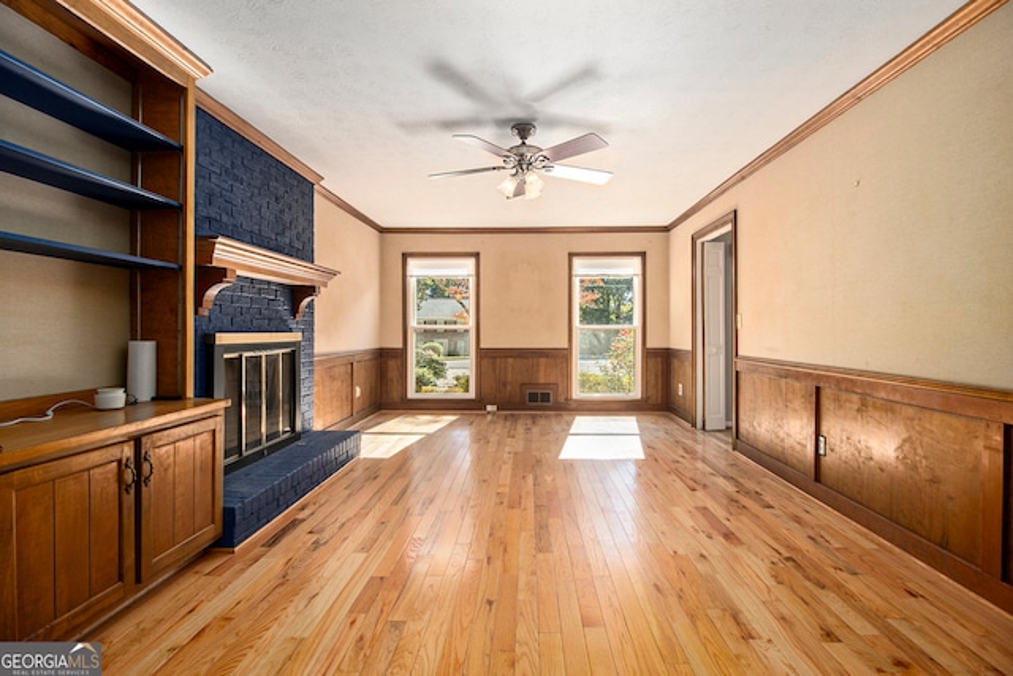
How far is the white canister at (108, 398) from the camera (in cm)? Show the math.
Edge pixels: (94, 398), (126, 398)
Real span ≈ 14.7 cm
Span in the image = 126 − 94 = 32 px
Focal length ≈ 490 px
Depth = focal length × real span ÷ span in the image = 490 × 14.7 ÷ 32 = 225.1 cm
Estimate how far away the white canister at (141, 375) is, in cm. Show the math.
Edge pixels: (142, 339), (141, 402)
Real span ≈ 31.2 cm
Span in the image = √((142 − 141)² + (402 − 339)²) = 63 px
Depth = focal length × real span ÷ span in the image = 490 × 31.2 ÷ 63 = 242.7 cm
